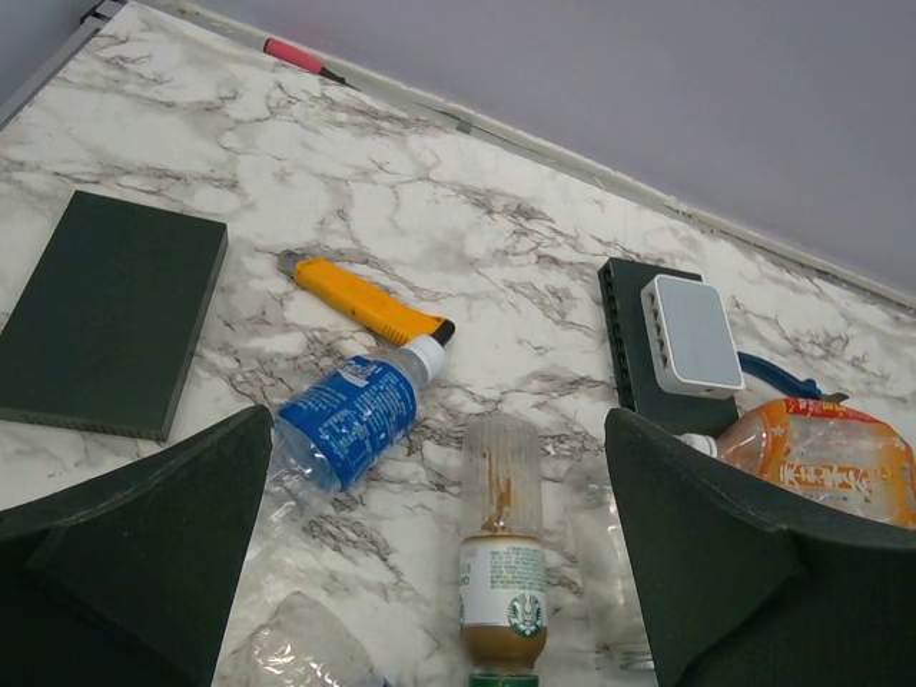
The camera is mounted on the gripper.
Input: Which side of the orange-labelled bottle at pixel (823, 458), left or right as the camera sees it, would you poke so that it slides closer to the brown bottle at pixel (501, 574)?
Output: Right
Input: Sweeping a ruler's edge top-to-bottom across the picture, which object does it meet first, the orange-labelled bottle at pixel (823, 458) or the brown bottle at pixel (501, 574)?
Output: The orange-labelled bottle
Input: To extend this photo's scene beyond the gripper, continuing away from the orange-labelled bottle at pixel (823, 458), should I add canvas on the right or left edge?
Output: Left
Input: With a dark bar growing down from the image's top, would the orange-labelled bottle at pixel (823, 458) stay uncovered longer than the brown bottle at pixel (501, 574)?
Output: No
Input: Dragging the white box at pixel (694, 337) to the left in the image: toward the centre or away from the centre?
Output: Toward the centre
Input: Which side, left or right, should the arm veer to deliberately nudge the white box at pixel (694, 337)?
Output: Right
